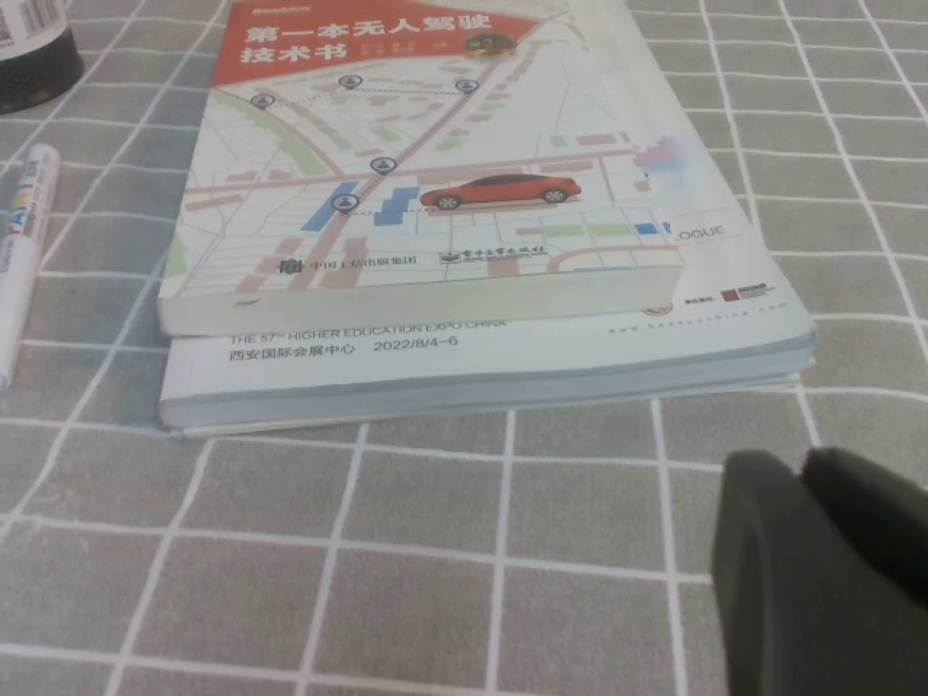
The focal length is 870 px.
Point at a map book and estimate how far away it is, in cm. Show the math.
Pixel: (448, 190)
Edges: (191, 169), (686, 151)
Size in pixels = sqrt((686 - 191)**2 + (169 - 151)**2) = 495 px
Physical size ~ 20.2 cm
Depth = focal length * physical size / size in pixels = 870 * 20.2 / 495 = 35.5 cm
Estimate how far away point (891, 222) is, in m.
0.367
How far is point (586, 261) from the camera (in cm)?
29.4
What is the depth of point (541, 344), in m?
0.292
